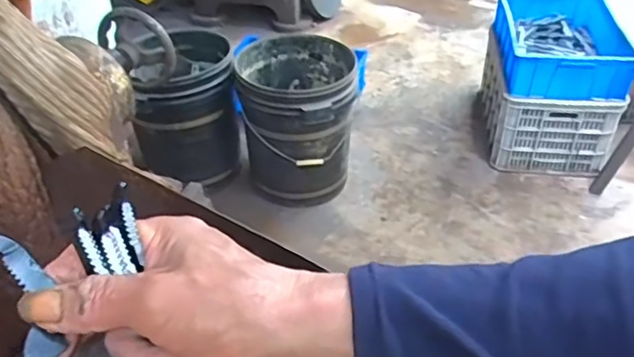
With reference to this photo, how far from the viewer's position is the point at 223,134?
181.4cm

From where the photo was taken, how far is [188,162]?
1.85m

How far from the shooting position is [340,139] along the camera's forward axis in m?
1.73

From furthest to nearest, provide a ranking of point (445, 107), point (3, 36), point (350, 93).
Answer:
point (445, 107), point (350, 93), point (3, 36)

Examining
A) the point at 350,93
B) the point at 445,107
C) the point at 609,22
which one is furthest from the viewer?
the point at 445,107

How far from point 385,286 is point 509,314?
56mm

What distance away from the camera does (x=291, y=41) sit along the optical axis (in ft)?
6.21

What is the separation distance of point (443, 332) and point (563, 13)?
2.13m

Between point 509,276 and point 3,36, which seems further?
point 3,36

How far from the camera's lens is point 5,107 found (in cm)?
49.6

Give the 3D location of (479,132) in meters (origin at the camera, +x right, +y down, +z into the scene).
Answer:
(0.619, -0.176, 2.206)

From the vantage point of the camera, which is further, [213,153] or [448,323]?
[213,153]

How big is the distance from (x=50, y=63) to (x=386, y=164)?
1680 millimetres

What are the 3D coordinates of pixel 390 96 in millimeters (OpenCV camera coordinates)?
(309, -347, 2433)

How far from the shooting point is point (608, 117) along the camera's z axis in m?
1.83

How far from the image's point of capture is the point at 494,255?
170.1 cm

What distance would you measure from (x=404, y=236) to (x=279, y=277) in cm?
151.6

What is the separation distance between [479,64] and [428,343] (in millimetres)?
2525

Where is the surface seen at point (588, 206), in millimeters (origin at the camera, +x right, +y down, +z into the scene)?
(869, 91, 1853)

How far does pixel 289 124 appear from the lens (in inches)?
65.48

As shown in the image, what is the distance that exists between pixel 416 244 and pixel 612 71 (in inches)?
31.11

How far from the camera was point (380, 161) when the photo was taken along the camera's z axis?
2.10 meters

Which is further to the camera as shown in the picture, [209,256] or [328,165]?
[328,165]
